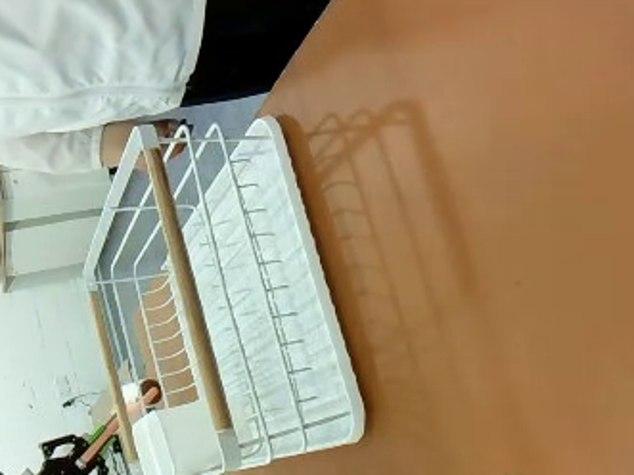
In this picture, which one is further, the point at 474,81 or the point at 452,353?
the point at 452,353

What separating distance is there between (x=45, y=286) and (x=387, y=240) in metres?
4.91

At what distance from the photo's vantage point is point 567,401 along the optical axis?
0.39 meters

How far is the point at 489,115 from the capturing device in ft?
1.40

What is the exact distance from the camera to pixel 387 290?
1.815 feet

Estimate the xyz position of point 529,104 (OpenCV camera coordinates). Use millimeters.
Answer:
(125, -81, 394)

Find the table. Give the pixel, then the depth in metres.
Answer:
[596, 232], 0.360 metres

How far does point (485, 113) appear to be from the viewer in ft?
1.42

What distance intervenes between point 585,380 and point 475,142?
6.55 inches

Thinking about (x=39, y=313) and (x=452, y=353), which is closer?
(x=452, y=353)

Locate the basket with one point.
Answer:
(221, 316)

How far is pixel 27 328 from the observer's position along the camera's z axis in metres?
4.77

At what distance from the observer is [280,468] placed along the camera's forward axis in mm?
805

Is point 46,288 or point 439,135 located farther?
point 46,288

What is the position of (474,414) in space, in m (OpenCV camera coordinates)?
(0.111, 0.123, 0.468)

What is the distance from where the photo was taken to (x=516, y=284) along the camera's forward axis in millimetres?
421

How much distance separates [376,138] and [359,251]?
100 millimetres

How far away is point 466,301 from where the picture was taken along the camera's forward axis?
18.39 inches

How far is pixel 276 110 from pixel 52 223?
4.26 m
